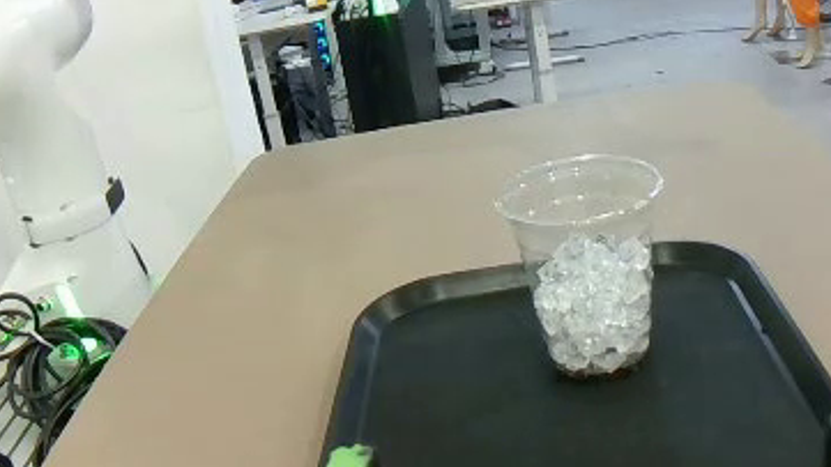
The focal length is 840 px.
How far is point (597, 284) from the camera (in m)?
0.424
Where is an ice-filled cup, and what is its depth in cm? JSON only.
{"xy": [576, 212], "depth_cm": 44.6}
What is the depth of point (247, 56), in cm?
307.5
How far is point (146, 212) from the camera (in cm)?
190.1
